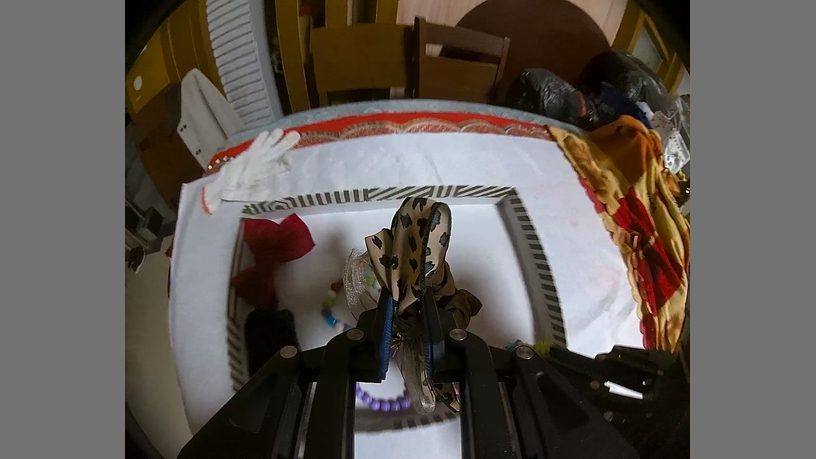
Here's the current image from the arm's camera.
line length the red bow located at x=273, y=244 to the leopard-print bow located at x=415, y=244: 16.7cm
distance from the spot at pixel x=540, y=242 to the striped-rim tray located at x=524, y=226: 3.0cm
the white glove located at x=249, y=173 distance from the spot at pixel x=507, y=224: 37.7cm
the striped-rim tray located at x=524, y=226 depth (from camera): 23.4cm
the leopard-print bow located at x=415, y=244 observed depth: 10.8cm
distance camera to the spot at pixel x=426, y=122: 35.4cm
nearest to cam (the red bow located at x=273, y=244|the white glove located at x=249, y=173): The red bow
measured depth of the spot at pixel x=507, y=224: 26.0cm
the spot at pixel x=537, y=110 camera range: 56.9cm
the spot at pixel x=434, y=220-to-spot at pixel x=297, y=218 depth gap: 10.5cm
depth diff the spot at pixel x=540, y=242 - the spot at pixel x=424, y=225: 10.4cm
